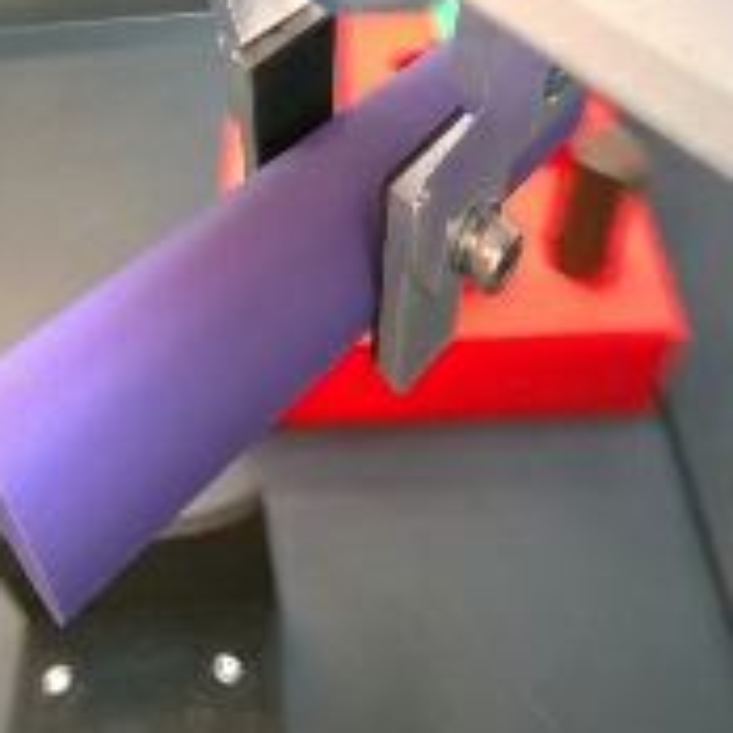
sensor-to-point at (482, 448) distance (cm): 35
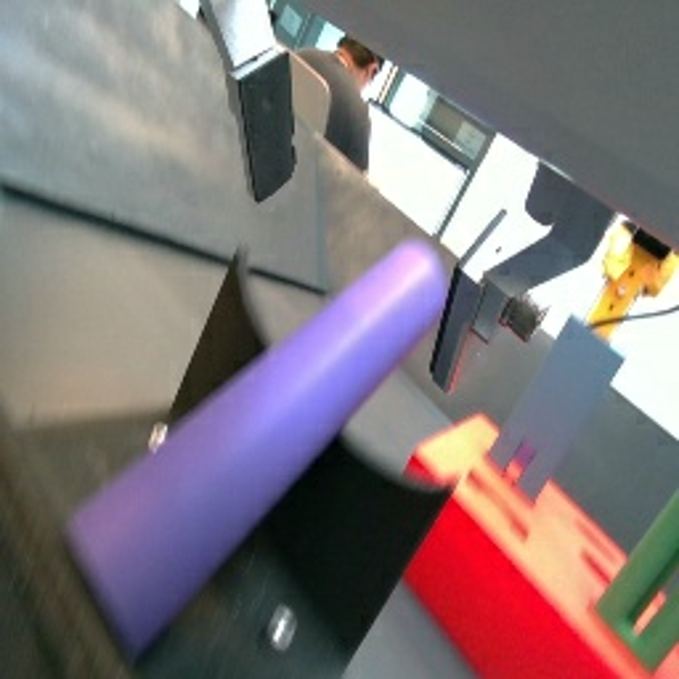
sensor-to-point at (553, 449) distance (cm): 29
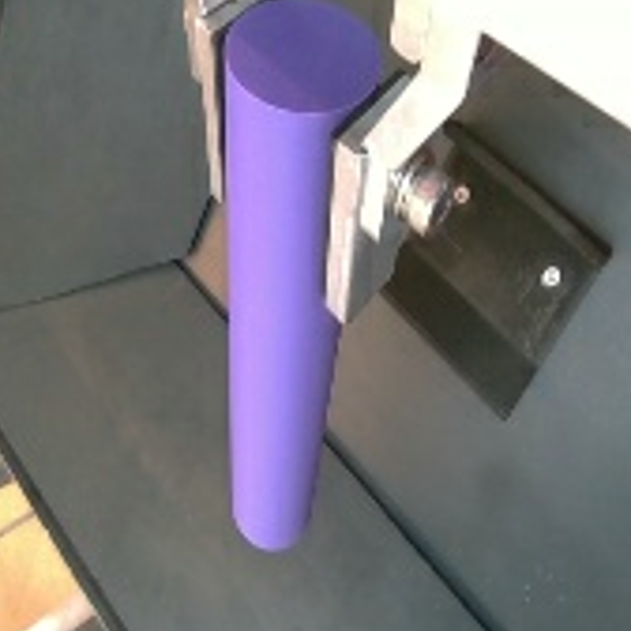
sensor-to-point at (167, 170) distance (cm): 52
